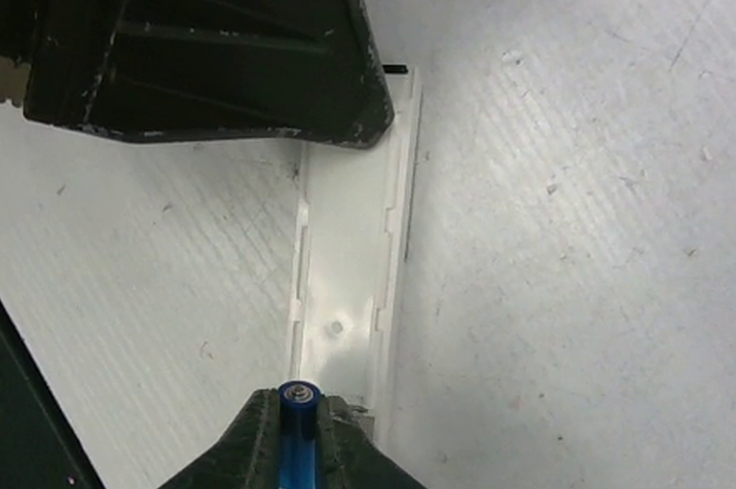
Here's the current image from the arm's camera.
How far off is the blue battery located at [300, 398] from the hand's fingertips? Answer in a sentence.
From the fingertips, the distance to the blue battery located at [300, 398] comes to 7 millimetres.

